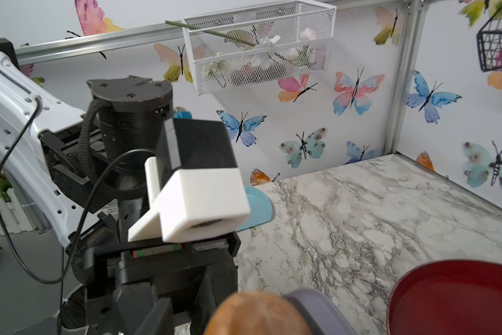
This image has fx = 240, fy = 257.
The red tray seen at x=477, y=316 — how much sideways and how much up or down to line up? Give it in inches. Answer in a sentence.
Shift it 13.9 inches to the right and 8.8 inches down.

